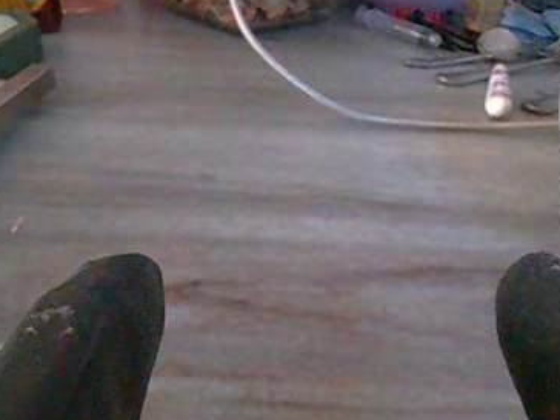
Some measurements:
Query: Is the surface at <445, 210> nearer to the camera than the surface at <106, 340>, or the other way round?
Result: The surface at <106, 340>.
Query: Is the surface at <146, 317> nearer to the camera than the surface at <90, 391>, or the other way round?
Result: The surface at <90, 391>.
Query: Is the surface at <28, 386> nearer to the camera than the surface at <66, 136>, or the other way round?
Result: The surface at <28, 386>.
